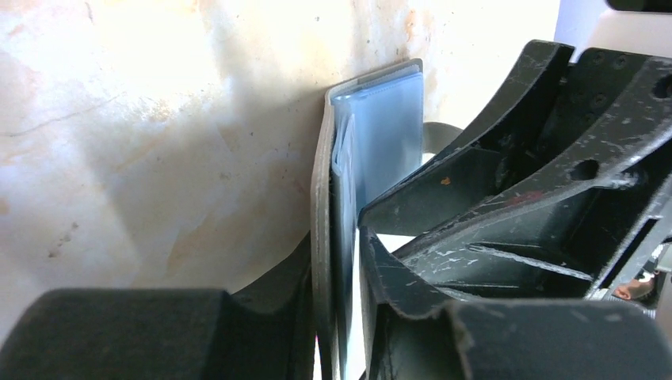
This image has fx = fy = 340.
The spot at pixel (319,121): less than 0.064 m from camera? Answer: no
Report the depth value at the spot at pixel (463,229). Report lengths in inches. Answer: 4.9
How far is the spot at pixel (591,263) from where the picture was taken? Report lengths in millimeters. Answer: 130
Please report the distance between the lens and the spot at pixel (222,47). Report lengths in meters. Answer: 0.100
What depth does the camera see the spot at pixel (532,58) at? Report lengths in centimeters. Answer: 15.7
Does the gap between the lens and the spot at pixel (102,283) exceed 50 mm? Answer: yes
